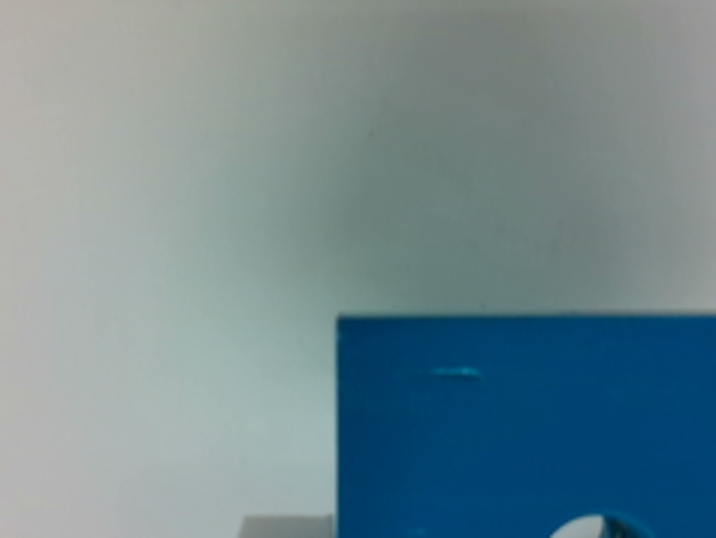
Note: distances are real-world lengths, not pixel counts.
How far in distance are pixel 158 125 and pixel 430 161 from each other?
74 mm

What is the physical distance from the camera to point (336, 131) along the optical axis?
0.835 feet

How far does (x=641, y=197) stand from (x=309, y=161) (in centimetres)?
9.2

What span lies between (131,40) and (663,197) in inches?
5.95

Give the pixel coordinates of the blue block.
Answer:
(593, 454)

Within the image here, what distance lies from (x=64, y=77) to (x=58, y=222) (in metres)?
0.039

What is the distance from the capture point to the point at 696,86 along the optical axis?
10.14 inches

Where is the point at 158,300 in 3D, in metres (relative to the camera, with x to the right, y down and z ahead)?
(-0.054, 0.009, 0.253)

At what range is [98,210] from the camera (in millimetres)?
252

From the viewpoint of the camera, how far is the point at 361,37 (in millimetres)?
254

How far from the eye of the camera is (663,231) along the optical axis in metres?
0.259

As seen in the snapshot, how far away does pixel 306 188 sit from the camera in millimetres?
254

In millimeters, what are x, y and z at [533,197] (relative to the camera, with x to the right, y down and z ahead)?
(48, -20, 257)

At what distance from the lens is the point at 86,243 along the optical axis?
0.828 feet

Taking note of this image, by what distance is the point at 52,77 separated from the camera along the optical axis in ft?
0.827
